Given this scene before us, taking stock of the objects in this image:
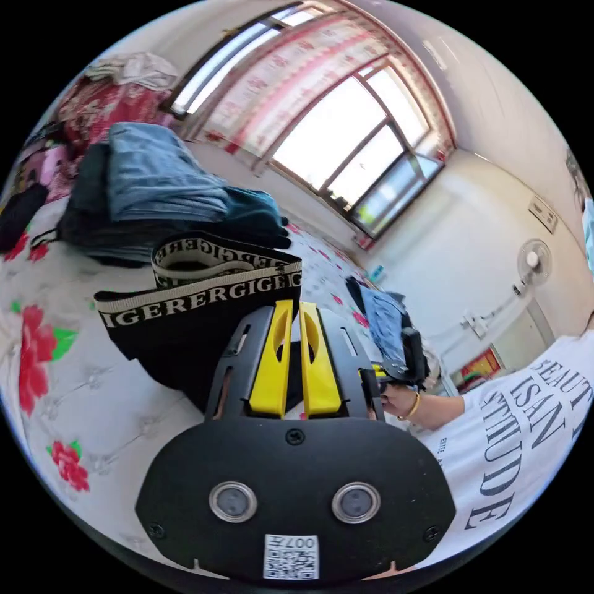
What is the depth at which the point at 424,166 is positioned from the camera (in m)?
1.739

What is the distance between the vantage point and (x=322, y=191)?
2144mm

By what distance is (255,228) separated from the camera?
575 mm

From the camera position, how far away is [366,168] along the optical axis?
6.687 feet

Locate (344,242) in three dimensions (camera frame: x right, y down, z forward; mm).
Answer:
(717, -936, 2622)

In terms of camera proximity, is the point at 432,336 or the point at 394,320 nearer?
the point at 394,320

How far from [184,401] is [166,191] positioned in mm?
422

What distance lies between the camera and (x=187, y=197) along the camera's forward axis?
32.5 cm

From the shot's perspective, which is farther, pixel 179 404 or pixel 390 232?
pixel 390 232

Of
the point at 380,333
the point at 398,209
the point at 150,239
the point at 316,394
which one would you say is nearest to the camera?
the point at 316,394

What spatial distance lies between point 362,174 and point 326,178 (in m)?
0.611

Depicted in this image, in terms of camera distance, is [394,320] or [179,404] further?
[394,320]

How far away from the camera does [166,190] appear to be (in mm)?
250

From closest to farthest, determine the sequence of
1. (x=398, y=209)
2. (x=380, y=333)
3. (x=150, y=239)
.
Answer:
(x=150, y=239), (x=380, y=333), (x=398, y=209)

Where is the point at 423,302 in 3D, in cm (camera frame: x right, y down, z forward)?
(162.3, 1.0, 194.0)

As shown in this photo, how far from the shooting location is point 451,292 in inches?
64.99

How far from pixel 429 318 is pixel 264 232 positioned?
2229 millimetres

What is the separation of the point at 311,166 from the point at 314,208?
1.962ft

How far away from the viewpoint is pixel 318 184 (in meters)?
2.078

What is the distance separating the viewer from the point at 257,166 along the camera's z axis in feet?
4.476

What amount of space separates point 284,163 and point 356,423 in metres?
2.439

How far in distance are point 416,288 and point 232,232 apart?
234.2cm

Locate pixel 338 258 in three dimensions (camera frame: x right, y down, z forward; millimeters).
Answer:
(476, -524, 2056)
